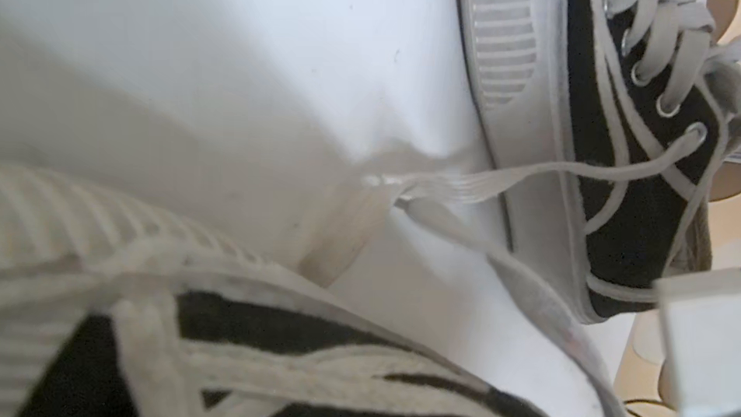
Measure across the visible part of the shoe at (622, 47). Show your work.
Physical size: about 8.9 cm
Opposite edges: (472, 85), (711, 26)
Size in pixels = sqrt((711 - 472)^2 + (85 - 26)^2) = 246 px
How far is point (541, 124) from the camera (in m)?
0.18
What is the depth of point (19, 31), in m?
0.07
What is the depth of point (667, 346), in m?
0.13
